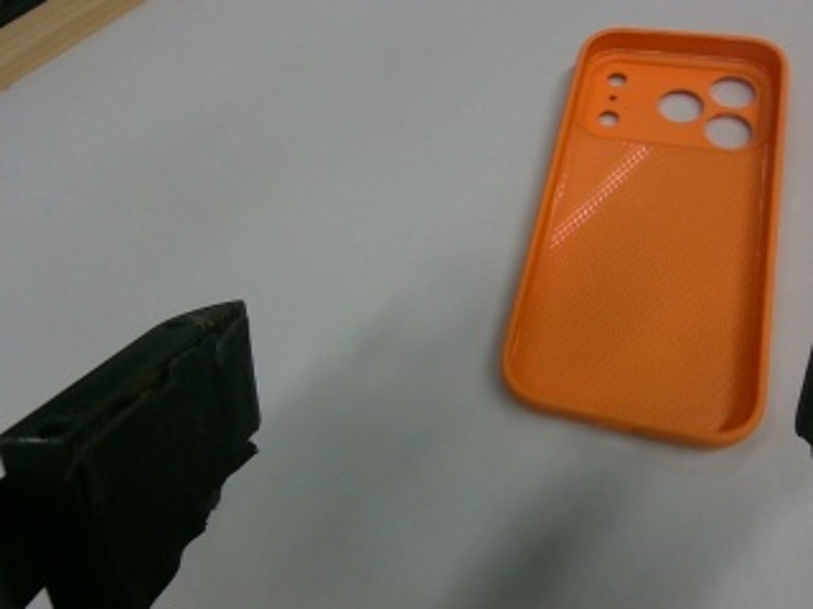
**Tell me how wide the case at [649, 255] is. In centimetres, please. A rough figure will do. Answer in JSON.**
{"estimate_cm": 8}

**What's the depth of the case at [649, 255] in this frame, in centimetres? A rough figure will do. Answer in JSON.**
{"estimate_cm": 18}

